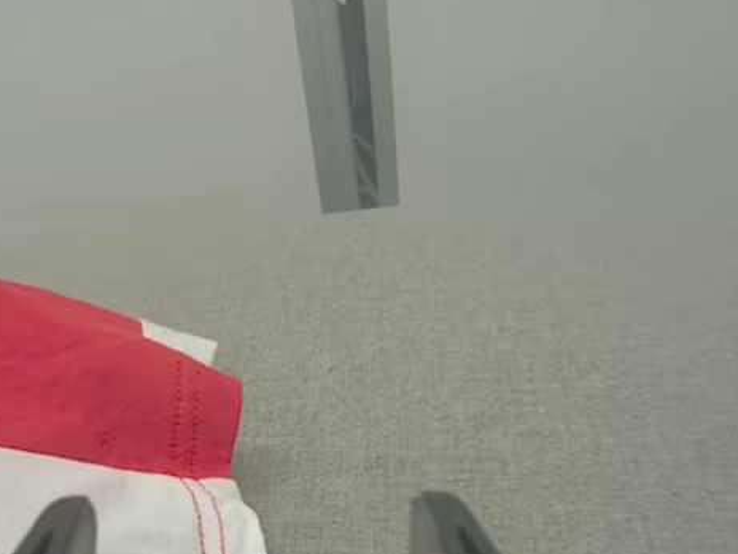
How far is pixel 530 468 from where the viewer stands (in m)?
0.217

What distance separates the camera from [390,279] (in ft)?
1.093

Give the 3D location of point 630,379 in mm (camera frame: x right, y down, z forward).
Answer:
(78, 32, 251)

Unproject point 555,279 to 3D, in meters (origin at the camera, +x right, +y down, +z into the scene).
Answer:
(0.069, 0.003, 0.318)

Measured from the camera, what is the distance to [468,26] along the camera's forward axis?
2.217 ft

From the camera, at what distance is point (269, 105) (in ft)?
2.323

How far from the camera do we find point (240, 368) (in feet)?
0.906

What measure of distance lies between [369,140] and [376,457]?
0.526 m

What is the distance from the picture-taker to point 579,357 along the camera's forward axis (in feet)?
0.865

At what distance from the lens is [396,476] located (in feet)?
0.711

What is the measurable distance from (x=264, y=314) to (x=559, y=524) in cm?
15.4

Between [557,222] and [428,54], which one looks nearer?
[557,222]

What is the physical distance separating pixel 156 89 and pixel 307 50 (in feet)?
0.439

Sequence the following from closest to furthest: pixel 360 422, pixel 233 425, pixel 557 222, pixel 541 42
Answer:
1. pixel 233 425
2. pixel 360 422
3. pixel 557 222
4. pixel 541 42

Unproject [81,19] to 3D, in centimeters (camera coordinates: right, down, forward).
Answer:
(-24.1, -21.3, 68.2)

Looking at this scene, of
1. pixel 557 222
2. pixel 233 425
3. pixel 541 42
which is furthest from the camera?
pixel 541 42

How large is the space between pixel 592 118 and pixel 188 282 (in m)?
0.444

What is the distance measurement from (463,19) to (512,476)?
0.524 m

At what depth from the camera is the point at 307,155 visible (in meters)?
0.727

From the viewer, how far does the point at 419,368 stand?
0.266m

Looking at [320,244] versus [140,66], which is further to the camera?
[140,66]

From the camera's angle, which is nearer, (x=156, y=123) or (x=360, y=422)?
(x=360, y=422)

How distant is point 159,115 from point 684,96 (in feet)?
1.390
